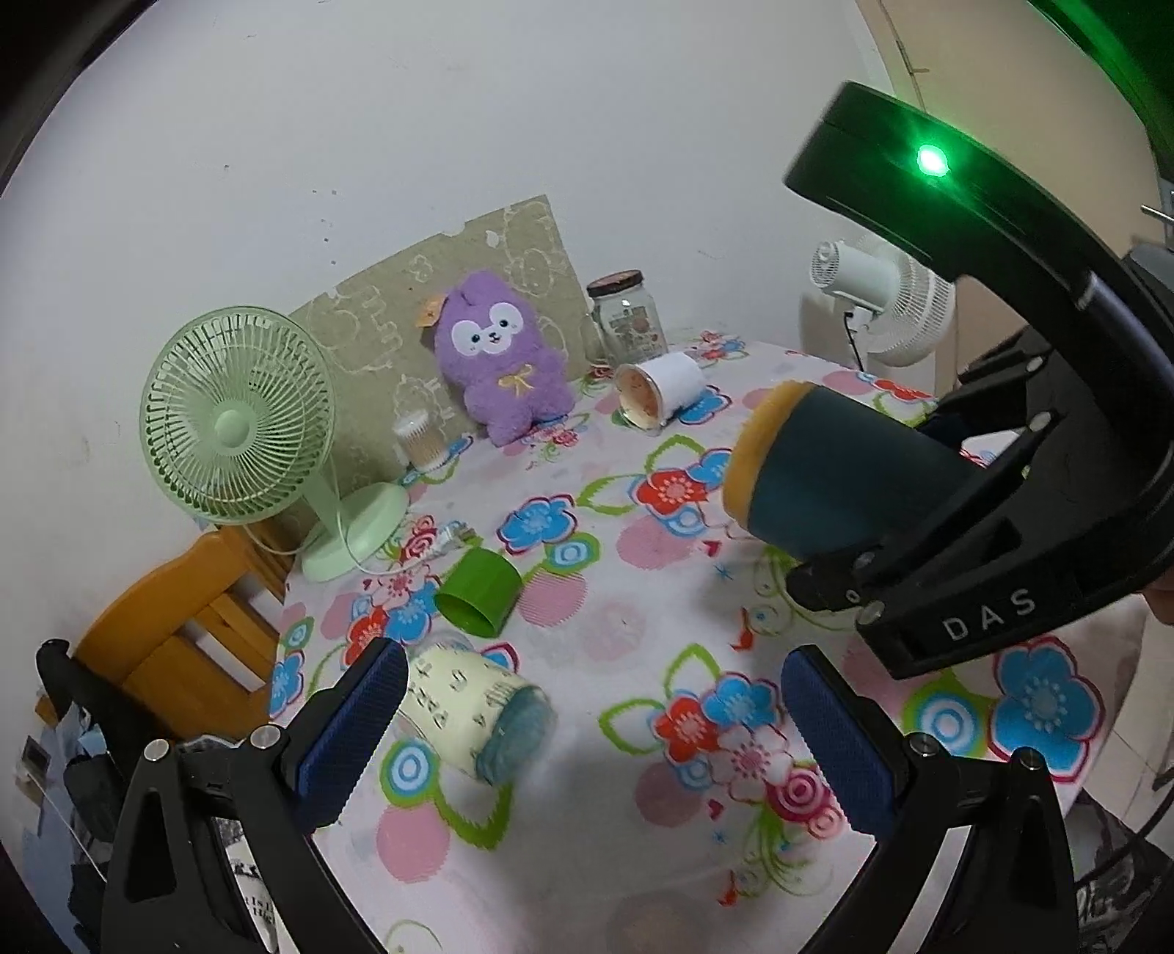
To get the green fan out of the picture by the longest sideways route, do I slide it right or left?
Answer: right
Looking from the camera, should the label 'the green fan is on the left of the green cup @ [481, 591]' be rejected?
Answer: no
Which fits the blank to make this true, farther from or closer to: 'the purple plush is ___ the camera than the green fan'?
Answer: farther from
Claim one: the white cup @ [661, 390] is bigger than the purple plush. Claim two: the purple plush is bigger than the white cup @ [661, 390]. Which claim is false, claim one or claim two?
Answer: claim one
To bring the camera into contact with one of the purple plush or the cream printed cup @ [470, 720], which needs less travel?
Answer: the cream printed cup
Should the robot plan a wider path for the purple plush than for the green cup @ [481, 591]?
Answer: yes
